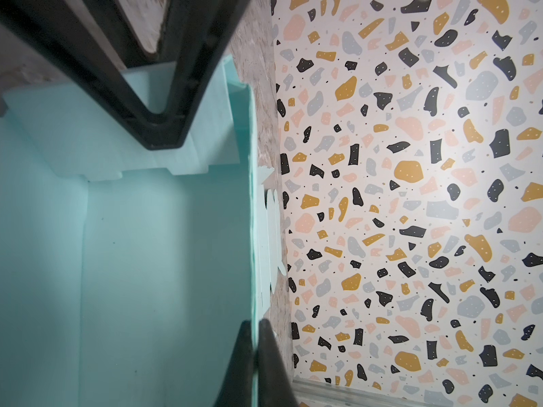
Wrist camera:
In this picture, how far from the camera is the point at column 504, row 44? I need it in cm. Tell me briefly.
In camera coordinates, the point at column 504, row 44 has a depth of 52.9 cm.
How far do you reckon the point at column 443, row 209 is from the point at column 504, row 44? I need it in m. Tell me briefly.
The point at column 443, row 209 and the point at column 504, row 44 are 0.352 m apart.
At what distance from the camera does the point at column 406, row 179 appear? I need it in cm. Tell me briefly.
In this image, the depth of the point at column 406, row 179 is roughly 61.1 cm.
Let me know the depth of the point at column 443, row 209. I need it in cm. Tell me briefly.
The distance between the lens and the point at column 443, row 209 is 60.6 cm.
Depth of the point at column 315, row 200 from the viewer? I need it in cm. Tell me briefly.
The camera sees the point at column 315, row 200 at a depth of 67.0 cm.
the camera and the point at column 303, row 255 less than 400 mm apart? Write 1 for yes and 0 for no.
0
